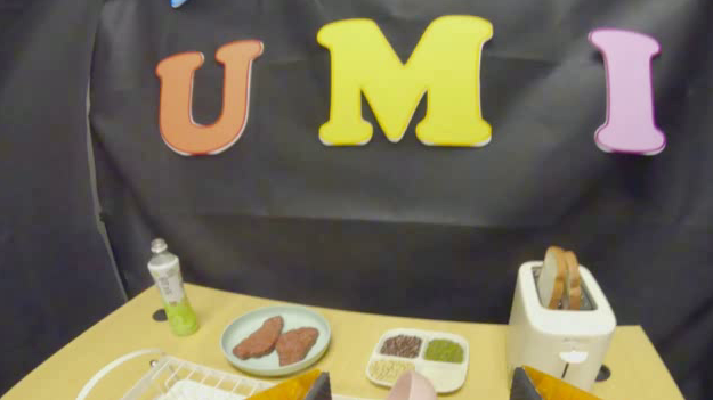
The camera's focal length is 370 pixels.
In camera coordinates, the surface at (625,294) has a depth of 0.633 m.
By my estimate, the surface at (288,325) is 0.649 m from the camera.
The green bottle seen at (171,288) and the white dish rack seen at (165,385) sit about 0.202 m from each other.
The Euclidean distance from the surface at (625,294) to the surface at (510,138) measures 0.486 m.
From where the picture was taken, the green bottle seen at (171,288) is about 0.588 m away.
The surface at (353,337) is at a depth of 0.634 m.
Between the surface at (444,140) and the surface at (260,67), the distance is 0.432 m.
Going straight from the surface at (353,337) to the surface at (535,95) covers 0.628 m.
